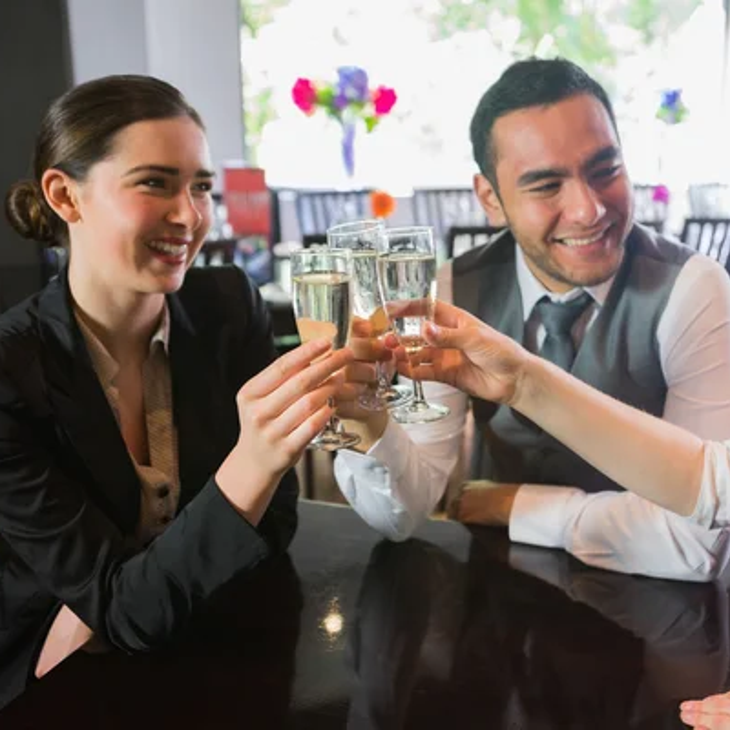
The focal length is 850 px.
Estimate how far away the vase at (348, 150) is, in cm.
387.5
